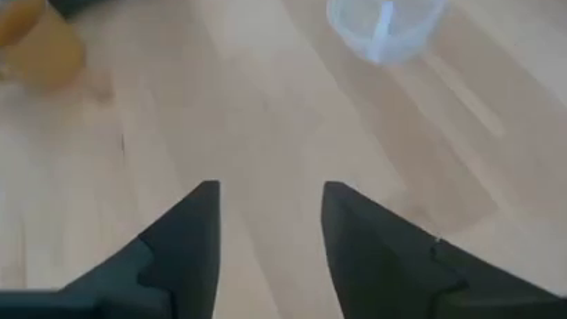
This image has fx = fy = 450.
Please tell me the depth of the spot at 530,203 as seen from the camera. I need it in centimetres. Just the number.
36.0
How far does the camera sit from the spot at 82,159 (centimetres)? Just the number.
49.6
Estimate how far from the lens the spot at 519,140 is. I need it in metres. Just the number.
0.386
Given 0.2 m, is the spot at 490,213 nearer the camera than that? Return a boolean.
False
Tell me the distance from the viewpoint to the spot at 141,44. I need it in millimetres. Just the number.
569
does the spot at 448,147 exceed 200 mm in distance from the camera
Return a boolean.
True
